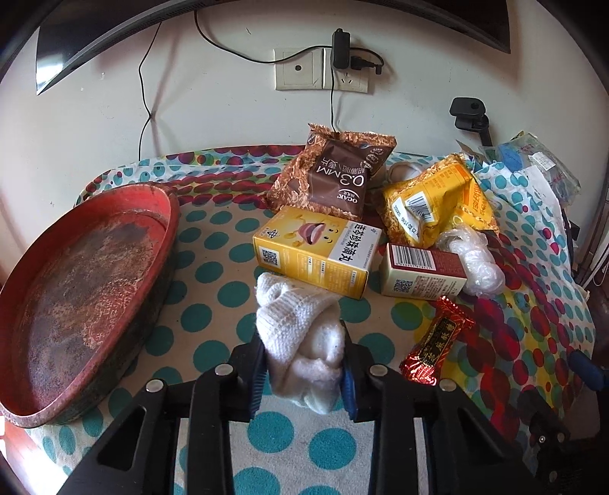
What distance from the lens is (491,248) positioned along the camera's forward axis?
202 mm

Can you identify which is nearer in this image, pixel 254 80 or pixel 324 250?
pixel 324 250

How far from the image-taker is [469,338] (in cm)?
13.3

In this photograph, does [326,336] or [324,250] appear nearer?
[326,336]

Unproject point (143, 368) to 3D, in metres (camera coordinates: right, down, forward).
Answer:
(-0.106, 0.071, 0.120)

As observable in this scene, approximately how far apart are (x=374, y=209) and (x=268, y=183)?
0.14 meters

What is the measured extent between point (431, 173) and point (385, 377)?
180 mm

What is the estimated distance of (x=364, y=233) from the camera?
17.0cm

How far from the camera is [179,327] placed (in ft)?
0.48

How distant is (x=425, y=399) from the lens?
0.06 meters

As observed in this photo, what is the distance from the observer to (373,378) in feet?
0.24

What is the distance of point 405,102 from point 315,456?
0.53m

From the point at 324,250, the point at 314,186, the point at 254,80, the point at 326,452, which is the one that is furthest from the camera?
the point at 254,80

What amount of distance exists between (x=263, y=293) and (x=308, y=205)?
0.445 feet

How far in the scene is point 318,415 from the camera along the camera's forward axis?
0.11m

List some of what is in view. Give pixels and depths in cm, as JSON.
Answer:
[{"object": "small red-and-cream box", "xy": [423, 270], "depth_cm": 14.3}, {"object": "red candy wrapper", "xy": [437, 343], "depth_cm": 11.5}, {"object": "yellow box", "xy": [315, 251], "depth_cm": 15.6}, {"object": "brown snack bag", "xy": [335, 171], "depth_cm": 21.4}, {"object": "yellow bag", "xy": [434, 201], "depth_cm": 16.5}, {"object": "rolled white sock", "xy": [296, 323], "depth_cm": 9.7}]

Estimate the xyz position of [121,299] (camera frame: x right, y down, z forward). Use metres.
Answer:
(-0.157, 0.032, 0.160)

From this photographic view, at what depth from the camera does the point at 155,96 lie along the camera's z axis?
30.3 cm
